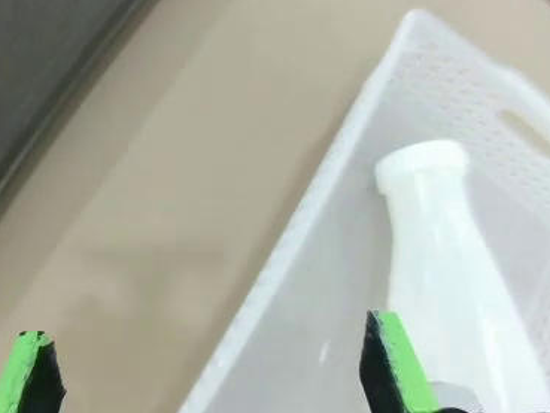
- which is deeper the spot at 416,334 or the spot at 452,123
1: the spot at 452,123 2: the spot at 416,334
- 1
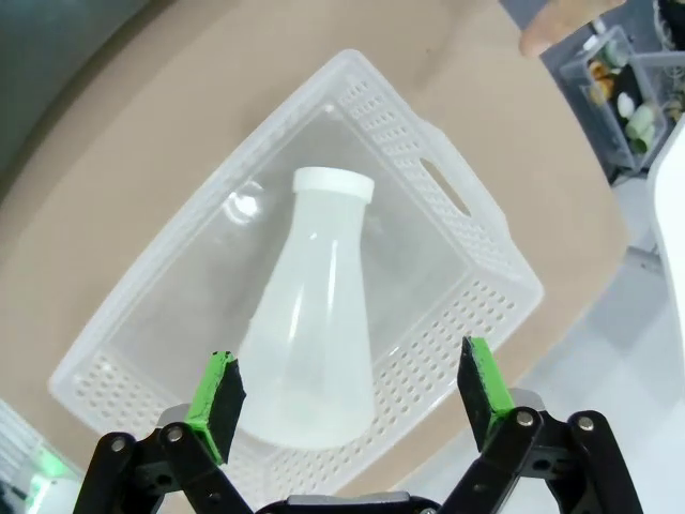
- which is deeper the spot at 13,312 or the spot at 626,90
1: the spot at 13,312 2: the spot at 626,90
- 2
